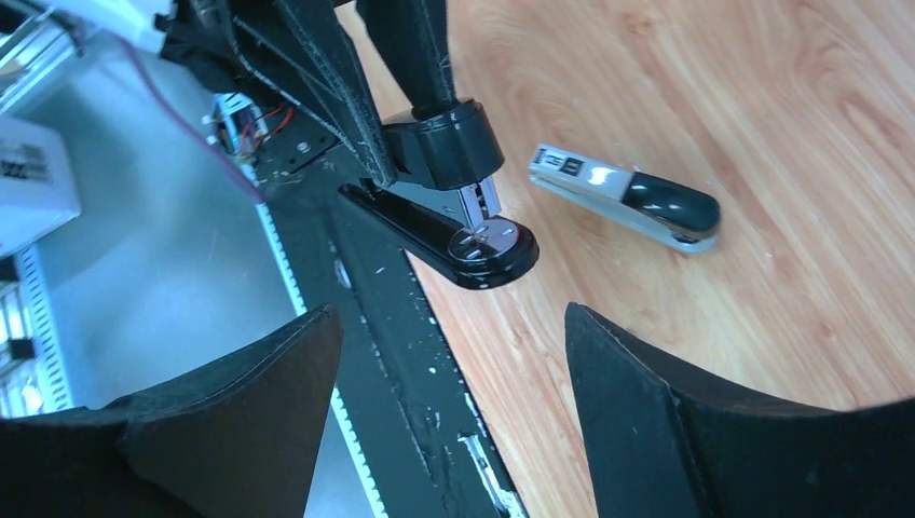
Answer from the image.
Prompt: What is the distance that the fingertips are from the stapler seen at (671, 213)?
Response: Approximately 228 mm

